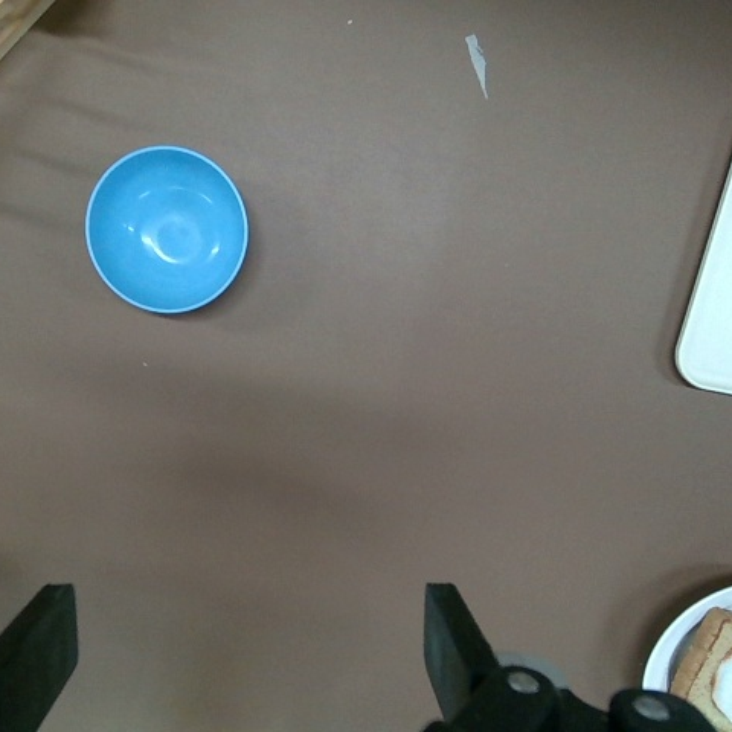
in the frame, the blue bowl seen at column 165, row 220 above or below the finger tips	Above
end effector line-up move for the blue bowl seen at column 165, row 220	Left: 4in, up: 6in
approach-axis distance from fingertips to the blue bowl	14in
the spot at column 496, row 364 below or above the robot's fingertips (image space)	Above
